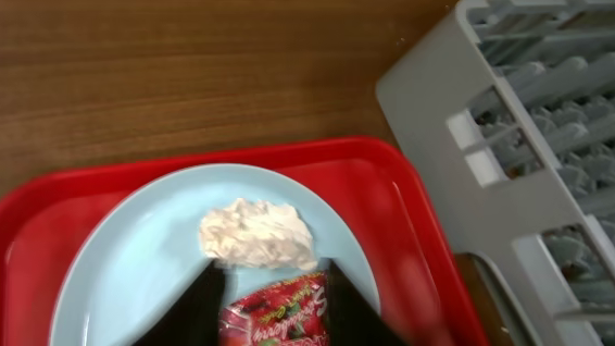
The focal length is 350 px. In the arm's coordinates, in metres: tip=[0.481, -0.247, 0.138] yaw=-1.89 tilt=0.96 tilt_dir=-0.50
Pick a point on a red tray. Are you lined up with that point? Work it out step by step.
Red tray: at (34, 230)
Spot straight below the gripper: (213, 308)
Gap right in the picture ≈ -0.110 m
Gap up in the picture ≈ 0.039 m
Picture right, in the arm's axes = (cos(yaw), sin(yaw)) = (cos(-1.89), sin(-1.89)) = (-0.314, -0.949)
Picture up, in the arm's axes = (-sin(yaw), cos(yaw)) = (0.949, -0.314)
Move = gap right × picture right + gap up × picture up = -0.110 × (-0.314, -0.949) + 0.039 × (0.949, -0.314) = (0.072, 0.092) m
New position = tip + move = (0.481, -0.247) + (0.072, 0.092) = (0.553, -0.155) m
Distance to move = √(0.072² + 0.092²) = 0.117 m
Lined up (within 0.02 m)? 0.117 ≥ 0.02, so no
